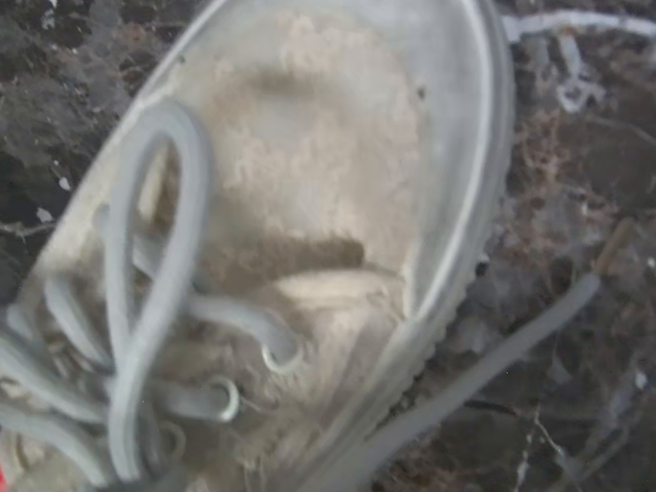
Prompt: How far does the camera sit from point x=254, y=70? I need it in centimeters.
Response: ~11.1 cm

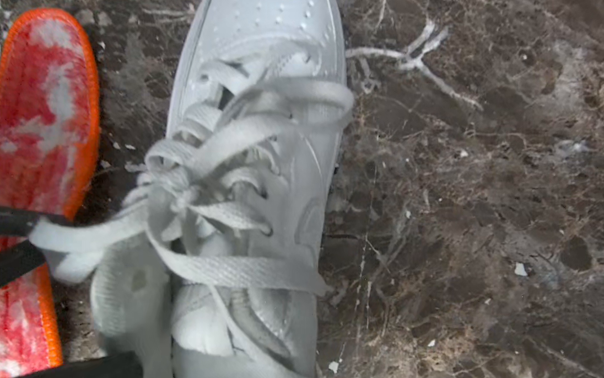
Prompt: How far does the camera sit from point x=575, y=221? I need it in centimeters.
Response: ~20.6 cm

